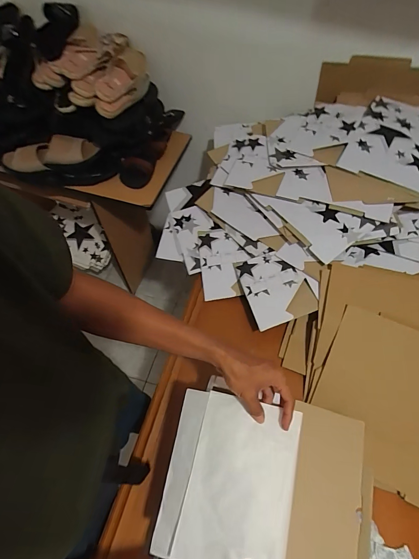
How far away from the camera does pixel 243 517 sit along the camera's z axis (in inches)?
16.86

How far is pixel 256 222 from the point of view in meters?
0.84

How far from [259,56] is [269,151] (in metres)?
0.40

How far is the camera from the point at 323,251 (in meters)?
0.72

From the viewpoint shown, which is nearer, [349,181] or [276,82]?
[349,181]

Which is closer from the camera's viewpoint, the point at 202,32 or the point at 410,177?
the point at 410,177

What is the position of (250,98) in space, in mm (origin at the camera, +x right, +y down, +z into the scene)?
(165, -723, 1218)

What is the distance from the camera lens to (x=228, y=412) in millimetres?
492

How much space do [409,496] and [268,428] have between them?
35.2 centimetres

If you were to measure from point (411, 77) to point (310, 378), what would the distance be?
2.990 feet

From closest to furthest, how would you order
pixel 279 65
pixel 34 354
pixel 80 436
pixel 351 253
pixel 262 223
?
pixel 34 354 < pixel 80 436 < pixel 351 253 < pixel 262 223 < pixel 279 65

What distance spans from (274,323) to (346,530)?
0.37 meters

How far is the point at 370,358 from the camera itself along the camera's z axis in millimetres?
632

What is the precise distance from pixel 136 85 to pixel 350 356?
100.4 cm

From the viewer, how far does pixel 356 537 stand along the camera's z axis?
48.4 cm

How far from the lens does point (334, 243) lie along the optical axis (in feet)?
2.35

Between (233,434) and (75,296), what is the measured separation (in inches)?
12.10

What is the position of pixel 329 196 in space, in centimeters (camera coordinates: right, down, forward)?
(30.1, -20.8, 76.0)

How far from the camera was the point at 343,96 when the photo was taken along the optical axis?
960 millimetres

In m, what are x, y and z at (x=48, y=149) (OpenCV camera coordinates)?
(-0.522, -0.424, 1.045)

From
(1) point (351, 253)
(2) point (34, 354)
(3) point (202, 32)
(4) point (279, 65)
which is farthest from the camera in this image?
(4) point (279, 65)

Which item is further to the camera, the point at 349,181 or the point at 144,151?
the point at 144,151

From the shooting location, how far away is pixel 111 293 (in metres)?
0.45
